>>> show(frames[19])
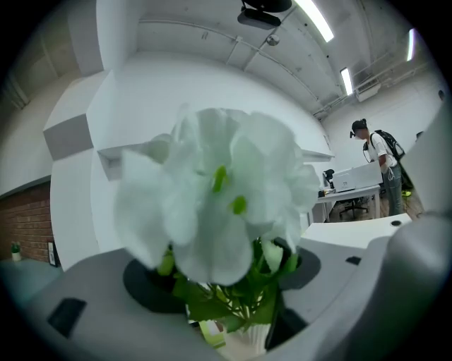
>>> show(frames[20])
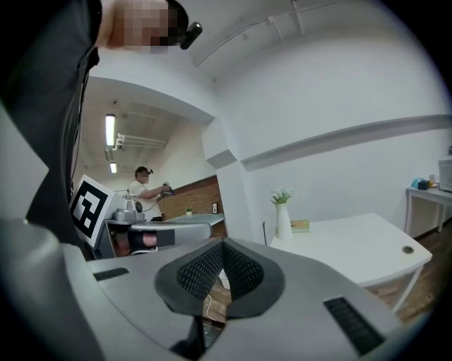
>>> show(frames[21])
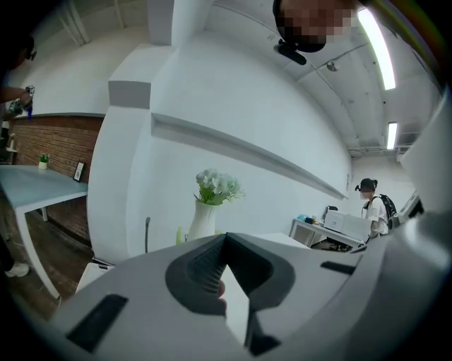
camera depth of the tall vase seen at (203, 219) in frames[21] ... 0.294 metres
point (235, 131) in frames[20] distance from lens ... 1.324 metres
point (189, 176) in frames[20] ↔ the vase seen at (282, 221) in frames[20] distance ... 1.901 metres
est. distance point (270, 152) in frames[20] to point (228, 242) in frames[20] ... 1.305 metres
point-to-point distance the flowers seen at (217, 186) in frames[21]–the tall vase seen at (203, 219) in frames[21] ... 0.111 metres
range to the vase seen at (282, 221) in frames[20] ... 0.592 metres
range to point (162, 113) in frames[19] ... 0.592 metres
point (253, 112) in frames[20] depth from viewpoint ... 1.145 metres
